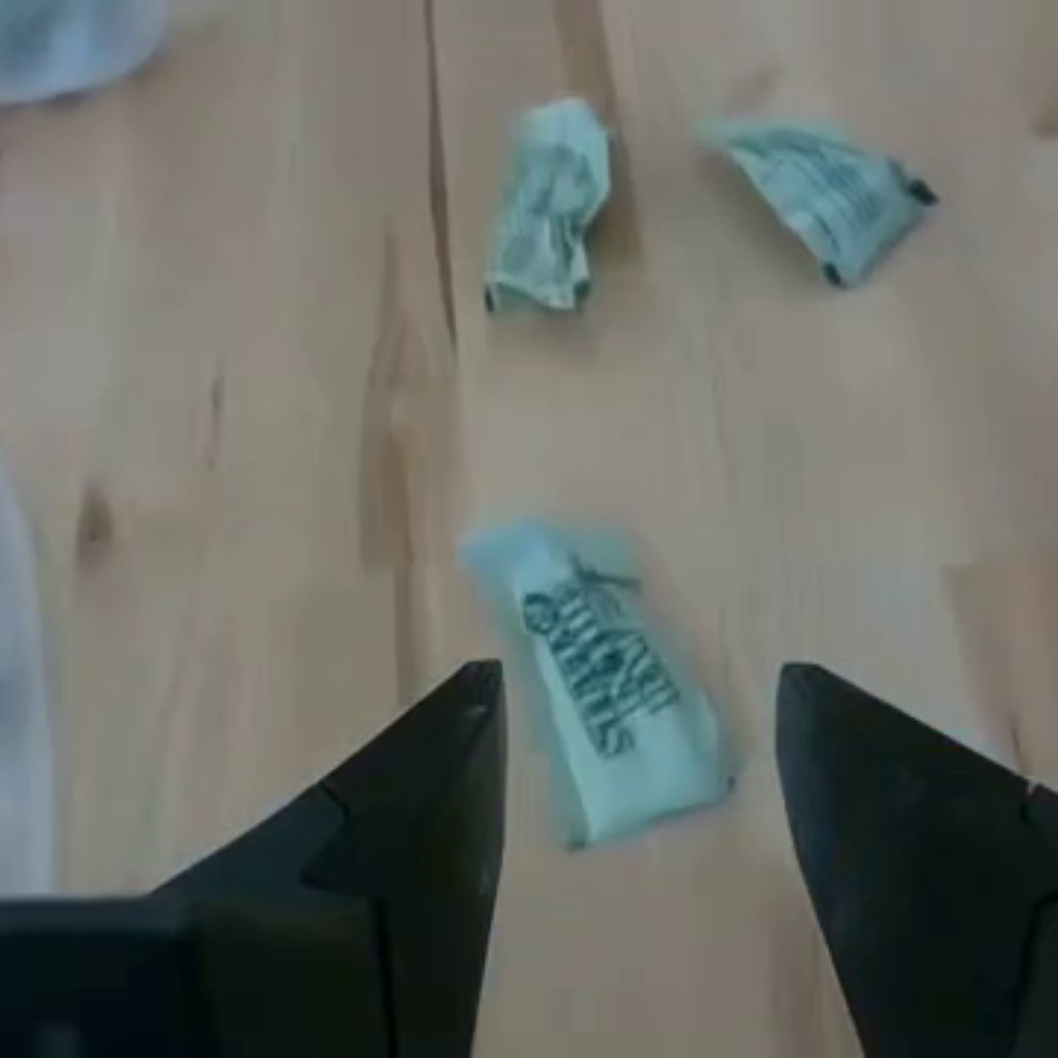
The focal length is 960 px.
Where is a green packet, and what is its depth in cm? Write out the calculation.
Position in the image: (624, 718)
Endpoints: (545, 523), (656, 817)
Size in the image = sqrt((656 - 545)**2 + (817 - 523)**2) = 314 px
Actual size ~ 5.8 cm
Distance = focal length * actual size / size in the image = 960 * 5.8 / 314 = 17.7 cm
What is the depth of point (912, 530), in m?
0.178
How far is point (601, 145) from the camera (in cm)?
20.8
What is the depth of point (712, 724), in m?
0.169
